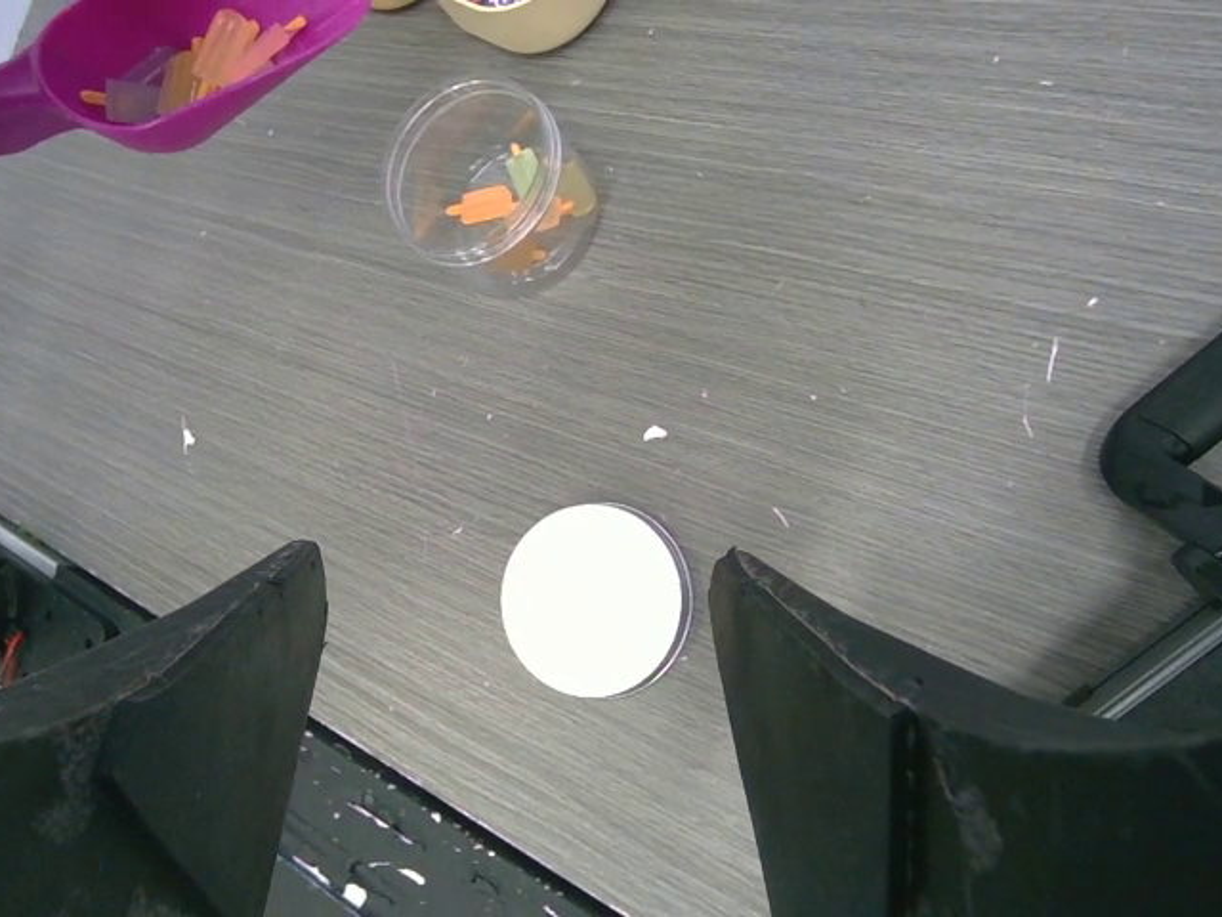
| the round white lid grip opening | 9 cm |
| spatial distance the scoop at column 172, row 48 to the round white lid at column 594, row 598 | 27 cm |
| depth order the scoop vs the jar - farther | The jar |
